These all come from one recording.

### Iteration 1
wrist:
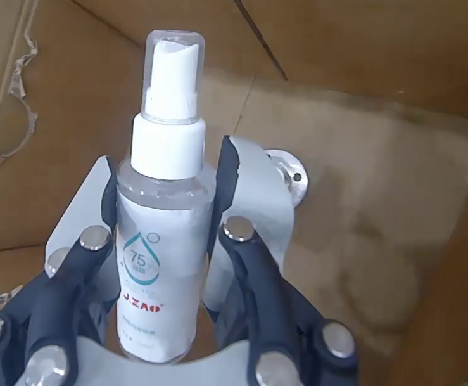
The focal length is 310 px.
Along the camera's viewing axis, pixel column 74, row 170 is 265 mm out.

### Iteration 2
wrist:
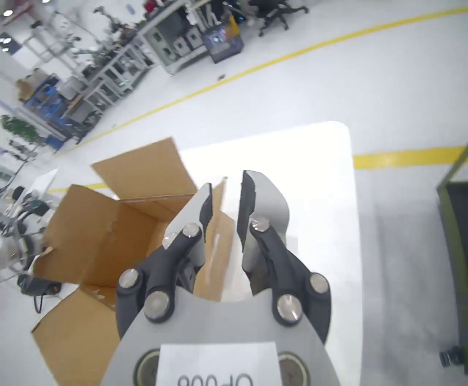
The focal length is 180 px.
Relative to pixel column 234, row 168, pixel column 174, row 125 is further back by 1713 mm.

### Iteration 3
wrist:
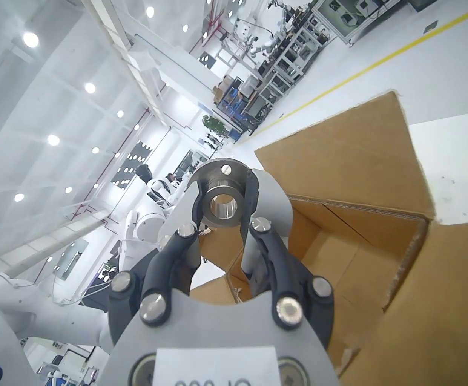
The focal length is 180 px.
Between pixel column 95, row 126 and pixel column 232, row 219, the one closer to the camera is pixel column 232, row 219.
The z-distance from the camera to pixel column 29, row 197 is 3900 mm.
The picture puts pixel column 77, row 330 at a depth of 426 mm.
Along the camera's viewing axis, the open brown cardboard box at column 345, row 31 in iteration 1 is 152 mm out.

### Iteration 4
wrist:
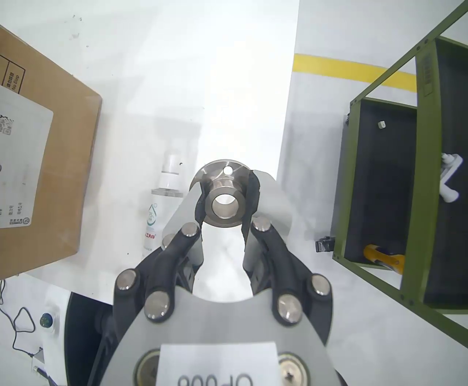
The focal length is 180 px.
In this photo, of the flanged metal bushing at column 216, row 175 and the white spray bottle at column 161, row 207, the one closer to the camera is the flanged metal bushing.
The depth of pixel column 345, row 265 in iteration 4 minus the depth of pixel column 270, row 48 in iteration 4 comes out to 400 mm.
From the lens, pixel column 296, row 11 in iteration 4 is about 224 mm away.
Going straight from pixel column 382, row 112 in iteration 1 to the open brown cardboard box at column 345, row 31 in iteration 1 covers 109 mm.
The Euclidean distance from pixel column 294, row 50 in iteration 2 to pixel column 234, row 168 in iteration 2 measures 1986 mm.
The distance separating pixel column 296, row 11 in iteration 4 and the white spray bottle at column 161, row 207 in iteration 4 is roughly 322 mm.
